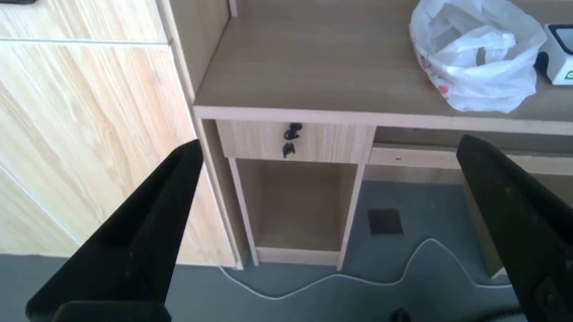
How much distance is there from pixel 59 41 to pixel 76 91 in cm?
8.7

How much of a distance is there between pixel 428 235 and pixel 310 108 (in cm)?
77.1

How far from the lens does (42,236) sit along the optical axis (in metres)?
0.91

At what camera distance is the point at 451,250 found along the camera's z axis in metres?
1.06

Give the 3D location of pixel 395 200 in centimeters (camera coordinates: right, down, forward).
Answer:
(38.1, 14.2, 117.5)

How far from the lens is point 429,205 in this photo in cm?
116.6

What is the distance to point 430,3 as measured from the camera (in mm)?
616

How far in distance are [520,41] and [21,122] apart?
0.88m

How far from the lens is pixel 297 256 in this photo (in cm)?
99.2

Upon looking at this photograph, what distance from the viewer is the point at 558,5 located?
2.619ft

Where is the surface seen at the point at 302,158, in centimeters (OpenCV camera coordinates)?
(2.9, -0.4, 64.1)

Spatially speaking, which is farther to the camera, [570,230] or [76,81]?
[76,81]

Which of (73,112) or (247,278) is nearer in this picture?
(73,112)

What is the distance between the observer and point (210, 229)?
32.61 inches

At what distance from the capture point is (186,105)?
0.55 m

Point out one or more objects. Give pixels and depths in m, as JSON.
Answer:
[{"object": "keyed drawer", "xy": [293, 141], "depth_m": 0.607}, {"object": "bag", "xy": [477, 45], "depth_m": 0.484}]

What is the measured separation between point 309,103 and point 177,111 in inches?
8.58

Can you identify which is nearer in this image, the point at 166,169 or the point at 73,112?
the point at 166,169
